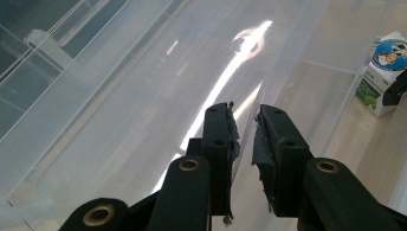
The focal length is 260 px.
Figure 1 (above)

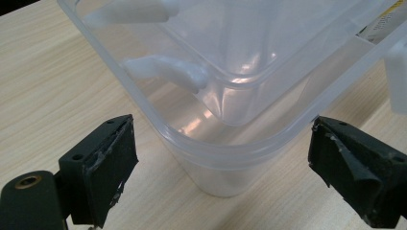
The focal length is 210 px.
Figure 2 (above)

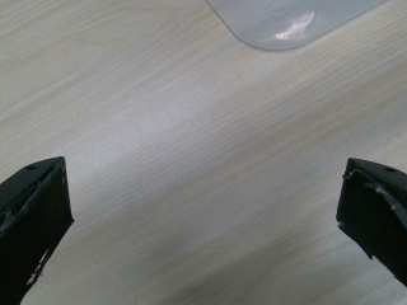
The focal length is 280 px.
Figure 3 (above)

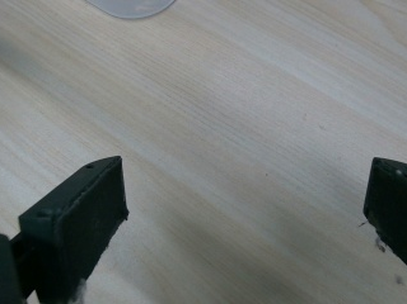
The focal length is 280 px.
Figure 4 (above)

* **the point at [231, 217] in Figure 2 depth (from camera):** 15.3 centimeters
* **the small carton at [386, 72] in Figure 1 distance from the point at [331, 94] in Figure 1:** 8.3 centimeters
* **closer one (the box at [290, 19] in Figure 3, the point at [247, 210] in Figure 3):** the point at [247, 210] in Figure 3
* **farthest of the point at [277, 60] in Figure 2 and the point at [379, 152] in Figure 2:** the point at [277, 60] in Figure 2
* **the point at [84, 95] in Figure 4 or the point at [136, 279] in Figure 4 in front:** the point at [136, 279] in Figure 4
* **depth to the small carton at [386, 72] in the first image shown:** 21.6 centimeters
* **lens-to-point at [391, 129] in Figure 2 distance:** 18.0 centimeters
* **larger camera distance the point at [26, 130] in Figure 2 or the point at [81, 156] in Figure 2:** the point at [26, 130] in Figure 2
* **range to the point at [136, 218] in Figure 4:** 13.1 centimeters
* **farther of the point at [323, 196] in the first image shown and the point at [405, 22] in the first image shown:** the point at [405, 22] in the first image shown
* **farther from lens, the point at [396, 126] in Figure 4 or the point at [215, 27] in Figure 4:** the point at [215, 27] in Figure 4
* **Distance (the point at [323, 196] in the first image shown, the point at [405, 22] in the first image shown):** 36.6 centimeters
